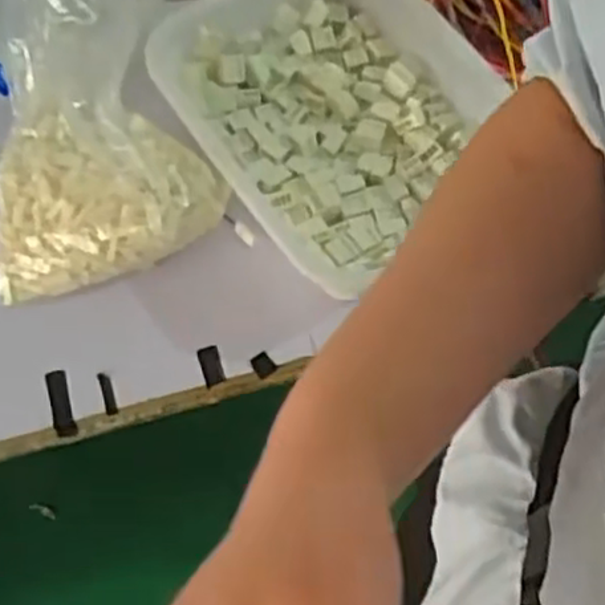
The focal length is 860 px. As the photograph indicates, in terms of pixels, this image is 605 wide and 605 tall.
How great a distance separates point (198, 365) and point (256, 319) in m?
0.064

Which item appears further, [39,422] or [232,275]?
[232,275]

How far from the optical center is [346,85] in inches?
30.89

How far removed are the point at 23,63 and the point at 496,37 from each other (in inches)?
16.47

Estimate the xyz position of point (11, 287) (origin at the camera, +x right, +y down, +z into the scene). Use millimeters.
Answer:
(-236, -12, 693)

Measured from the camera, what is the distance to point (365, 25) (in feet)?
2.663

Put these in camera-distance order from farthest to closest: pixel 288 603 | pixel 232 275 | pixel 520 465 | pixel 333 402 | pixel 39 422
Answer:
pixel 232 275 → pixel 39 422 → pixel 520 465 → pixel 333 402 → pixel 288 603

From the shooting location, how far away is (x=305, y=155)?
760mm

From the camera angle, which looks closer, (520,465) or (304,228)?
(520,465)

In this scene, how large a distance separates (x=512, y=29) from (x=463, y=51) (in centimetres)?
5.2

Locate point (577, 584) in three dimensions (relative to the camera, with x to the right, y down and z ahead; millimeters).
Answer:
(87, 89, 268)

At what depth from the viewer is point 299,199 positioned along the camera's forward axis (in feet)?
2.443

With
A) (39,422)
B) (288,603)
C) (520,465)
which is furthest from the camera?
(39,422)

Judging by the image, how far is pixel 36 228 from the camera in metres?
0.685

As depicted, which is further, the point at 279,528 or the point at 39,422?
the point at 39,422

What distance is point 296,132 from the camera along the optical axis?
768 millimetres

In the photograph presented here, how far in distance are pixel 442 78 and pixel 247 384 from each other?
320 millimetres

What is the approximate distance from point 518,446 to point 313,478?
7.24 inches

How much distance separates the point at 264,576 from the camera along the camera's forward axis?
0.689ft

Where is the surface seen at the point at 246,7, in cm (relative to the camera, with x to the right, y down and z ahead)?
(-5.1, -26.2, 78.6)

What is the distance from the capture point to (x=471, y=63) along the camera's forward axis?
77.3 centimetres

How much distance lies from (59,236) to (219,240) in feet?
0.450

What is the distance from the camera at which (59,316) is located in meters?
0.696
